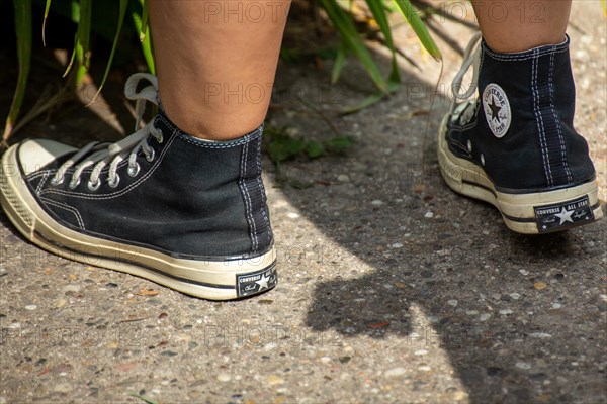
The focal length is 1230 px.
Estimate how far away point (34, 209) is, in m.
1.119
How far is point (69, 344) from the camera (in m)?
0.997
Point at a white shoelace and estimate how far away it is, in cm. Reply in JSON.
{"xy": [119, 146], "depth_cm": 108.4}
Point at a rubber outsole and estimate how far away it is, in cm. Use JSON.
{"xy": [524, 203], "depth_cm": 104.5}
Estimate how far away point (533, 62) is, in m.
1.021
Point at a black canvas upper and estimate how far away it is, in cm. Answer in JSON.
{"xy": [171, 198], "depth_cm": 103.9}
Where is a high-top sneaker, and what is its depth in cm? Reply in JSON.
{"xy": [519, 139], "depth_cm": 104.5}
